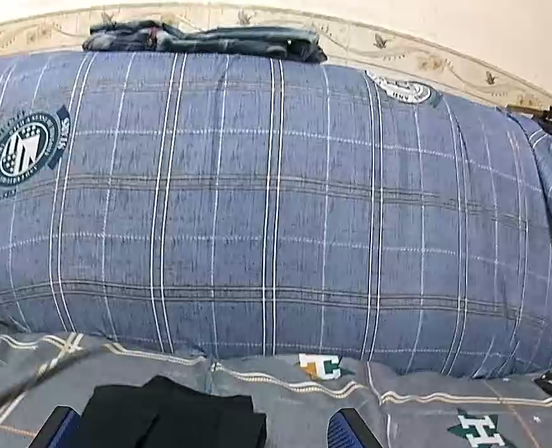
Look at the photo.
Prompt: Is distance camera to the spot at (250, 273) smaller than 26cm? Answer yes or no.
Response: no

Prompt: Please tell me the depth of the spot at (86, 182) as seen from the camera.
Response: 52.3cm

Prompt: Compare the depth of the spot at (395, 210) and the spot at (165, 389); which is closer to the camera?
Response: the spot at (165, 389)

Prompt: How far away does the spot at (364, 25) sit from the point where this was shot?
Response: 79.3cm

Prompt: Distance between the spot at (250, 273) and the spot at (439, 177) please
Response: 33.6cm

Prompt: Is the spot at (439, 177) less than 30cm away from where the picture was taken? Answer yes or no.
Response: no

